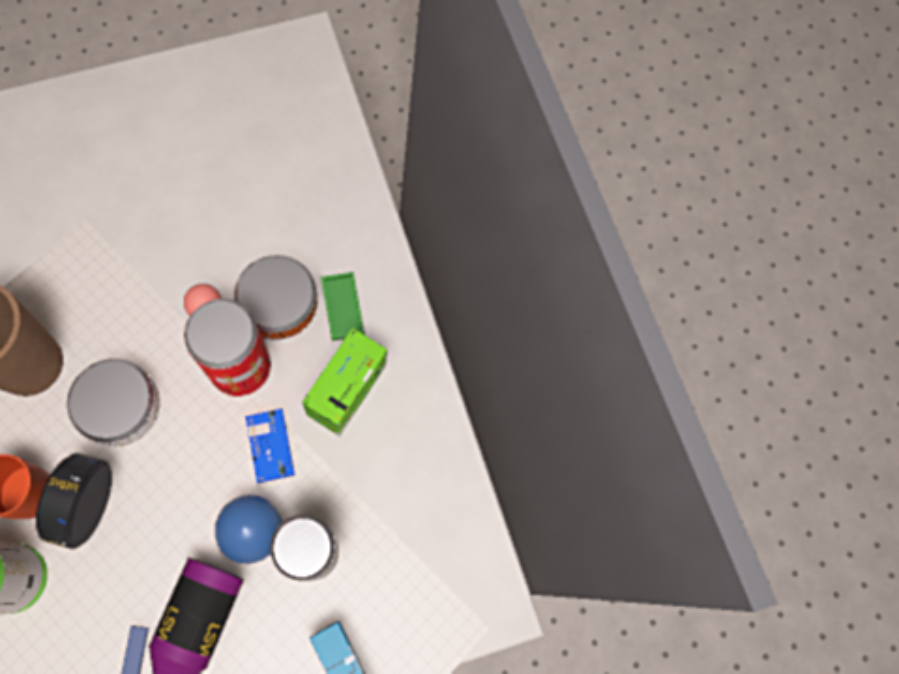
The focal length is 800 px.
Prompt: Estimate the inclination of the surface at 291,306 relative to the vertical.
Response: 90°

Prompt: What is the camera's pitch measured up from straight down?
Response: 18°

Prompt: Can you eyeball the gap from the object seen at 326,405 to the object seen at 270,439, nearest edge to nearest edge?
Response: 2.2 cm

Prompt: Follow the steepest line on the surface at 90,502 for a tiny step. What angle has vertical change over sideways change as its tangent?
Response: 90°

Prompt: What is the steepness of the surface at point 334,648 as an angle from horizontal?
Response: 0°

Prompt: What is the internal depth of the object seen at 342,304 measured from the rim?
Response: 0.8 cm

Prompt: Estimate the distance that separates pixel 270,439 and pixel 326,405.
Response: 8.3 cm

